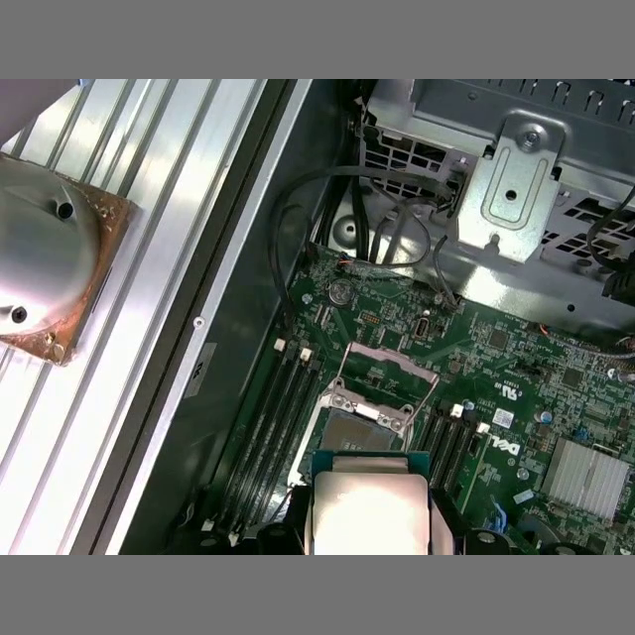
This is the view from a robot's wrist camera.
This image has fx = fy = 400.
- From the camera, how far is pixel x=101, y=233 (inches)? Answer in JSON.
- {"estimate_in": 13.5}
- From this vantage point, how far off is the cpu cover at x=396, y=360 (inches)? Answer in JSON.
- {"estimate_in": 9.7}
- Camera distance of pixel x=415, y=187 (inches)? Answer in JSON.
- {"estimate_in": 11.7}
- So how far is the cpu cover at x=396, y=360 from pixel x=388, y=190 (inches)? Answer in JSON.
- {"estimate_in": 5.8}
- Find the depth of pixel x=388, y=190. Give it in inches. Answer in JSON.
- {"estimate_in": 12.5}
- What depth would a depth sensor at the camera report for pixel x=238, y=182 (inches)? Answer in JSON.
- {"estimate_in": 6.5}
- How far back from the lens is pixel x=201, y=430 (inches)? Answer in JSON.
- {"estimate_in": 9.6}
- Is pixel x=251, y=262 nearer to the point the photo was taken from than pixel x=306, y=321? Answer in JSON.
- {"estimate": true}
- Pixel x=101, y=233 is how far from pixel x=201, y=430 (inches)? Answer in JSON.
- {"estimate_in": 8.3}
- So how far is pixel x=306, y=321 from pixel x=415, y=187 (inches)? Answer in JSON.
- {"estimate_in": 5.1}
